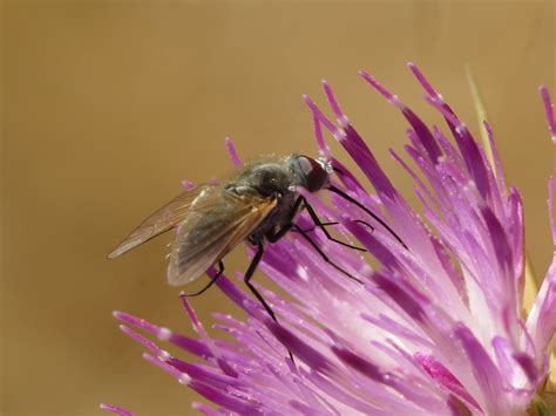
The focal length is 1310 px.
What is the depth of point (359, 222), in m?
0.06
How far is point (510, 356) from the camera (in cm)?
5.2
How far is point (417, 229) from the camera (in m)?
0.06
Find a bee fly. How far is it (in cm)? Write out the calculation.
Location: (239, 218)
Edge pixels: (110, 258), (340, 190)
Apparent size = √((340 - 110)² + (258 - 190)²) = 240 px
Actual size ≈ 1.0 cm
Distance from the camera = focal length · actual size / apparent size = 1310 · 1.0 / 240 = 5.5 cm
